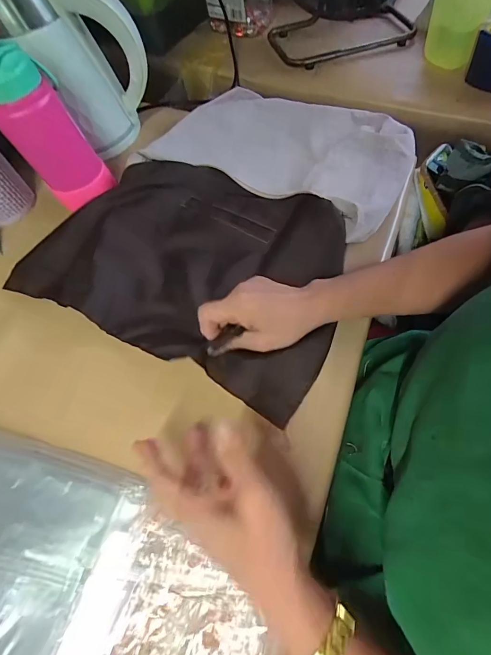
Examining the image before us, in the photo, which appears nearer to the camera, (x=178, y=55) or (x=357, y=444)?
(x=357, y=444)

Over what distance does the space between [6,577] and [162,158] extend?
1.581 feet

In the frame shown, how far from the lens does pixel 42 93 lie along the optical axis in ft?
1.40

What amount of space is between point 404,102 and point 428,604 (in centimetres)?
69.8

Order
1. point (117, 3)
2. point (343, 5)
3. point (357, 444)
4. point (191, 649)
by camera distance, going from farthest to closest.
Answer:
point (343, 5) → point (117, 3) → point (357, 444) → point (191, 649)

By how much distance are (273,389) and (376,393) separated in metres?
0.10

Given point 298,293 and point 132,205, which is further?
point 132,205

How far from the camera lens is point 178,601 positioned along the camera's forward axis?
1.037ft

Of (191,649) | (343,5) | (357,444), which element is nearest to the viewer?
(191,649)

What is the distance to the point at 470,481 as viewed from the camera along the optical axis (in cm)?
18.7

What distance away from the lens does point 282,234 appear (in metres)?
0.41

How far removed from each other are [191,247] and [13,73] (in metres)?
0.25

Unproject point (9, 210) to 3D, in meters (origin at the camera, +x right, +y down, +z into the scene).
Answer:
(-0.308, -0.166, 0.536)

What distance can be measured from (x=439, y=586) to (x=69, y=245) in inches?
19.57

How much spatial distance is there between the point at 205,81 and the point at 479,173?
561 mm

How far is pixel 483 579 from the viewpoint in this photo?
0.540 feet

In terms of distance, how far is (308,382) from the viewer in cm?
36.4

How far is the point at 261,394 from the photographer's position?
370 millimetres

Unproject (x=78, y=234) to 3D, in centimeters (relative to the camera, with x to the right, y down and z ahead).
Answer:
(-20.0, -12.4, 48.6)

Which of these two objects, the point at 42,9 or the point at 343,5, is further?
the point at 343,5

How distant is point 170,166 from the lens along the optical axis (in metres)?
0.50

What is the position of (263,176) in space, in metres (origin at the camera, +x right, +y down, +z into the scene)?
(0.034, -0.231, 0.522)

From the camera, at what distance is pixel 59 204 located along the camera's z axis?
529 mm
